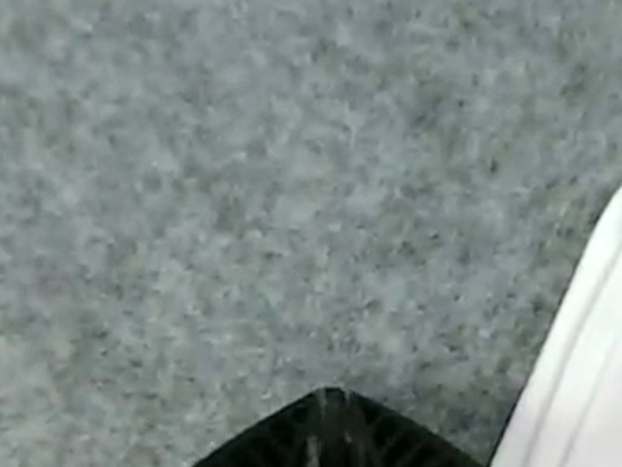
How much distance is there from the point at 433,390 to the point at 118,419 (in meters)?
0.05

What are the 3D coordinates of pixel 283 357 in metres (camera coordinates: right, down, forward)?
(-0.004, 0.019, 0.123)

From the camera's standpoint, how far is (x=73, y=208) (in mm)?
122

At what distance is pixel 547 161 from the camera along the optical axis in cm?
11.8

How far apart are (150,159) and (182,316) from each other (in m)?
0.02

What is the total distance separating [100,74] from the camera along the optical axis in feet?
0.40

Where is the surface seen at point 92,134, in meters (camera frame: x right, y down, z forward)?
(-0.031, -0.014, 0.121)

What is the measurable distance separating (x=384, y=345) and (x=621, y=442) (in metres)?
0.04

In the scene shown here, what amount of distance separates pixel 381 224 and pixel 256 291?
0.82 inches

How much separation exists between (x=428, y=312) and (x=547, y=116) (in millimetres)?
33

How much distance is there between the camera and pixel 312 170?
12.0 centimetres

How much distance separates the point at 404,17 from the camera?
0.384 ft

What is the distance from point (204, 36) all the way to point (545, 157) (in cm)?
5.2

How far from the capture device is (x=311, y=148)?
0.392 ft

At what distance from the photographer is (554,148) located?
0.12 metres

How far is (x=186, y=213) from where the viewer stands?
0.12 meters

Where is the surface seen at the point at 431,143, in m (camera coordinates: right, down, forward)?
(0.017, -0.013, 0.118)

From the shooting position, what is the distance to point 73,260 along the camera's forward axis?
0.404ft
